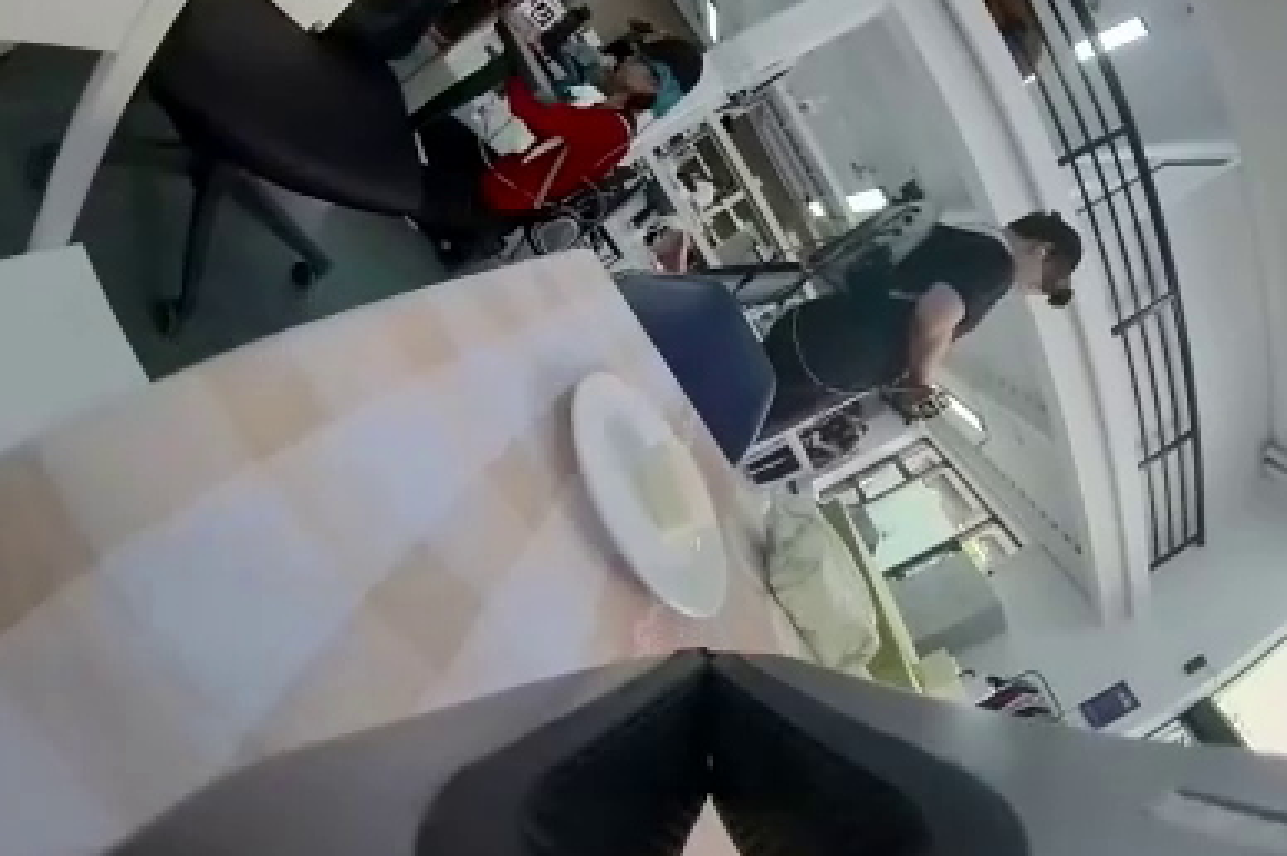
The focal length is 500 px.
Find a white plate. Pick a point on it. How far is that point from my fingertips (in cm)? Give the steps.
Where the fingertips would meet: pixel (744, 643), depth: about 11.0 cm
White plate: pixel (618, 423), depth: about 28.9 cm
Ahead = object depth - fingertip depth = 28.9 - 11.0 = 17.9 cm
Right of the fingertips: about -6.1 cm
Down from the fingertips: about -4.7 cm
Straight-line distance = sqrt(ahead^2 + right^2 + down^2) = sqrt(17.9^2 + (-6.1)^2 + (-4.7)^2) = 19.5 cm
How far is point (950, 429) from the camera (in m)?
4.753
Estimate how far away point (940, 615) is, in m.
4.235
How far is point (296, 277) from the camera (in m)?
0.875
